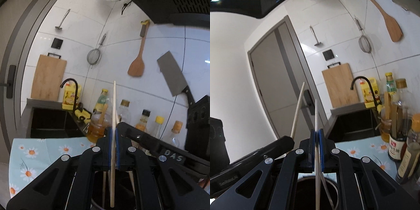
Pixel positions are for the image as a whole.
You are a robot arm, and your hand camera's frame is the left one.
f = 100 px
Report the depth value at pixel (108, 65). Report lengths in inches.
It's 25.9 inches away.
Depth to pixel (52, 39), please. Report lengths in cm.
Approximately 61.2 centimeters.
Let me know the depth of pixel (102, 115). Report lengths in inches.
Roughly 17.5 inches.
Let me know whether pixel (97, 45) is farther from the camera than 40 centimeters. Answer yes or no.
yes
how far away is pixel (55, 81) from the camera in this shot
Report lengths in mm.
751 millimeters or so.
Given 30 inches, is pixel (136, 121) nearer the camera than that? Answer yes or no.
yes
